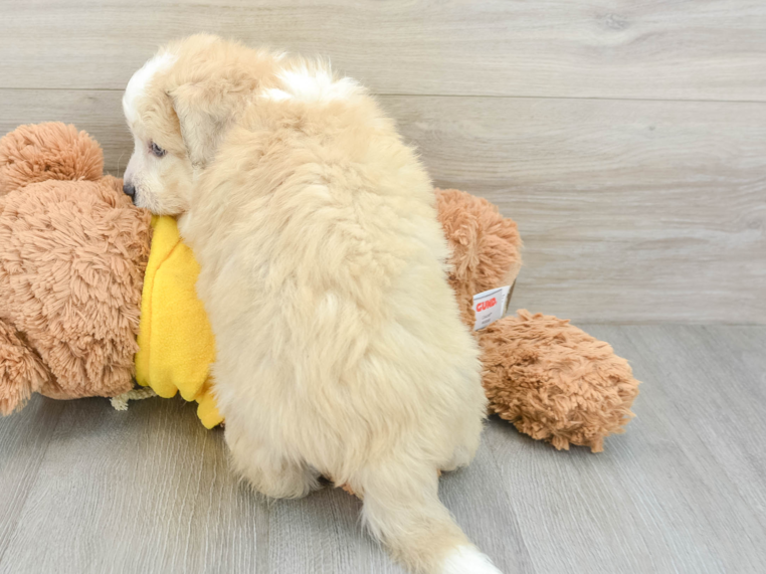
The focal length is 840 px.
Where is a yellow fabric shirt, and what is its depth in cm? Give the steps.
Location: (174, 326)
Edge pixels: (160, 217), (204, 426)
Apparent span = sqrt((204 - 160)^2 + (426 - 217)^2) = 214 px
Real span: about 12.9 cm
Distance from the camera = focal length * real span / apparent span = 840 * 12.9 / 214 = 50.6 cm
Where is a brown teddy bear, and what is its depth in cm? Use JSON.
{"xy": [116, 253], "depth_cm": 50.0}
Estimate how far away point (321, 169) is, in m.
0.43
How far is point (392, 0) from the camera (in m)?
0.56
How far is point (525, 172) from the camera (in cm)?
61.5
